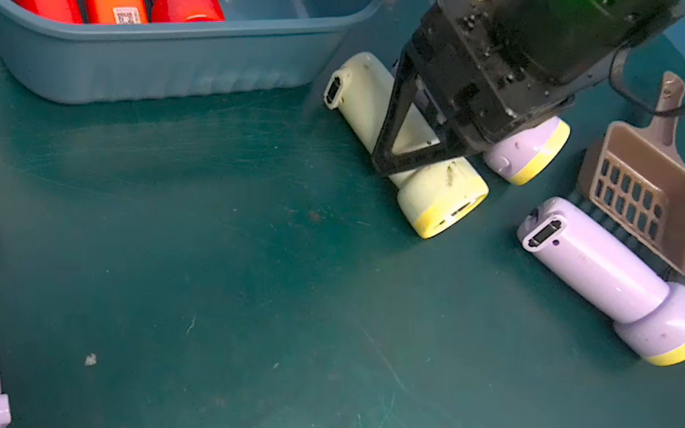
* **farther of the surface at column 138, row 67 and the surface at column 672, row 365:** The surface at column 672, row 365.
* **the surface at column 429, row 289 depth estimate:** 33.6 cm.
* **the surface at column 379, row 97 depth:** 34.6 cm.
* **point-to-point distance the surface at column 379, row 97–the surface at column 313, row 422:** 19.4 cm.
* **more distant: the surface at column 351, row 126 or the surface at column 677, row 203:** The surface at column 677, row 203.
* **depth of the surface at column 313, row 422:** 26.1 cm.
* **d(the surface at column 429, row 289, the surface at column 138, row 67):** 21.4 cm.
